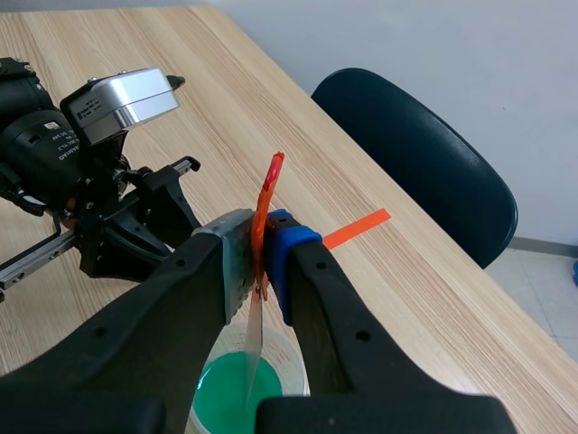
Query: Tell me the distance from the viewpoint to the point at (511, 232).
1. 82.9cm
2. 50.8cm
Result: 2
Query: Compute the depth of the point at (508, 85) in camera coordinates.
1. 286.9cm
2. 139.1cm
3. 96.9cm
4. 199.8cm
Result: 3
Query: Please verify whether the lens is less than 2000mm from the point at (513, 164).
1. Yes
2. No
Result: 1
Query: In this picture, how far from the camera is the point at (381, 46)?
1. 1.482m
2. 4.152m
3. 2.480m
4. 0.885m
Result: 4
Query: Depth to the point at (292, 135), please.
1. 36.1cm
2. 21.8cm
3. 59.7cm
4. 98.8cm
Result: 3
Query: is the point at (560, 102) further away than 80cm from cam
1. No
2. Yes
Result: 2
